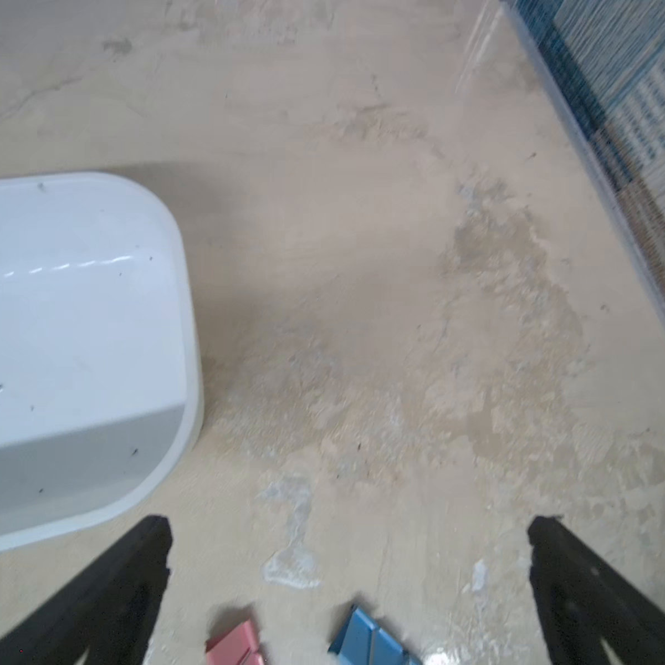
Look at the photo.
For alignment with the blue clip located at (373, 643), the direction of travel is right.
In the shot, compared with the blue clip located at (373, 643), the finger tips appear higher.
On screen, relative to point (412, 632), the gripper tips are higher.
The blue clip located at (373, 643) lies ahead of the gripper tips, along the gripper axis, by 2.0 in.
